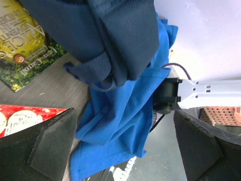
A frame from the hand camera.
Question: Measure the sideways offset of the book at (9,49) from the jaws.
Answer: 20.4 cm to the left

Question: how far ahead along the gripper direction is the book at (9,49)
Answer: 15.5 cm

